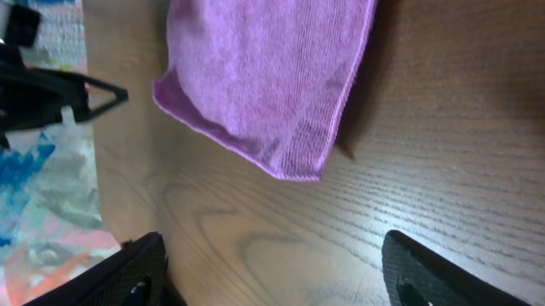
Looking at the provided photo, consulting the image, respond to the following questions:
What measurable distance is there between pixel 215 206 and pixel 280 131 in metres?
0.148

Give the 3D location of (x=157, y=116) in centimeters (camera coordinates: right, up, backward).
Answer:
(-17.5, 5.4, -42.8)

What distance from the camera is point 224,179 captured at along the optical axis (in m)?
0.298

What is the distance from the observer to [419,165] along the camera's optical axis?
0.482ft

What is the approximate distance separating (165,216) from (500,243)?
1.400 ft

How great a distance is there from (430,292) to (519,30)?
0.114 m

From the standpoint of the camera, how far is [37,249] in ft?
3.445

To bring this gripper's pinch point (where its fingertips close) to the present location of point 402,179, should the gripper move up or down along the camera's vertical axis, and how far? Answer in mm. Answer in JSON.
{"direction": "up", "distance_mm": 19}

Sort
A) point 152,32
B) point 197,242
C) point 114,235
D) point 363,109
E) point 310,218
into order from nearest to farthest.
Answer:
point 363,109 < point 310,218 < point 197,242 < point 152,32 < point 114,235

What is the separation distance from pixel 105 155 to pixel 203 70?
598 mm

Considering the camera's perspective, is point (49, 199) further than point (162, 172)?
Yes

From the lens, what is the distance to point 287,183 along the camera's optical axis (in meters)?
0.225

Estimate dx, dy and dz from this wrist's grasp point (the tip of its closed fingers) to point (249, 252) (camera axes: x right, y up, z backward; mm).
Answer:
(-20, -67, -181)

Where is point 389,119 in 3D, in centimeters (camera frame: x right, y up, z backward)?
(6.8, 1.8, -15.6)

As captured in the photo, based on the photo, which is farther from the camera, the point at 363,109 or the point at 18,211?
the point at 18,211

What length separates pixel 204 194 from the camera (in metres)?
0.335

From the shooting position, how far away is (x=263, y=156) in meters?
0.229

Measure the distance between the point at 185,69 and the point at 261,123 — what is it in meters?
0.157

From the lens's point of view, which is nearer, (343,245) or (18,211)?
(343,245)

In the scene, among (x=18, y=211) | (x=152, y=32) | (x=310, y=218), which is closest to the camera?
(x=310, y=218)

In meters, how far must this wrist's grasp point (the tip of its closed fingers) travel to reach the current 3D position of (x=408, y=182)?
0.097

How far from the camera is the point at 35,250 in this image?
3.432 feet

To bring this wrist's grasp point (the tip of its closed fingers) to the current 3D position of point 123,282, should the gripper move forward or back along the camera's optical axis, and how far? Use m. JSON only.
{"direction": "back", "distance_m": 0.025}

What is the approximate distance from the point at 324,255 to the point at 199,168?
194mm

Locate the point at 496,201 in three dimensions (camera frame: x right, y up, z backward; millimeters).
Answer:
(102, -23, -123)

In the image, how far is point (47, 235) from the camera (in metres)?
1.063

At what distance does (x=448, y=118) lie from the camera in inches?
5.29
